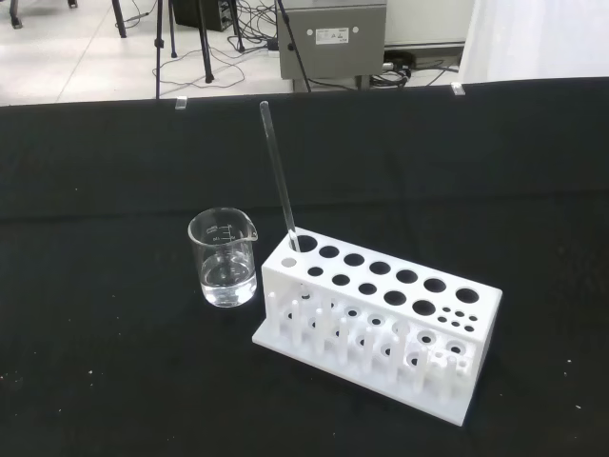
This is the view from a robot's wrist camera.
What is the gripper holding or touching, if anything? Can't tell, no gripper in view
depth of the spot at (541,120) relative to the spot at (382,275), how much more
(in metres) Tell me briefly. Looks like 0.392 meters.
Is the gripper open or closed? The gripper can't be seen in this photo, so I can't tell.
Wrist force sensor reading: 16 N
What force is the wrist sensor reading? The wrist force sensor reads 16 N.
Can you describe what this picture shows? A glass beaker with some clear liquid stands beside a white test tube rack with a thin glass rod in it, on a table covered with black cloth.
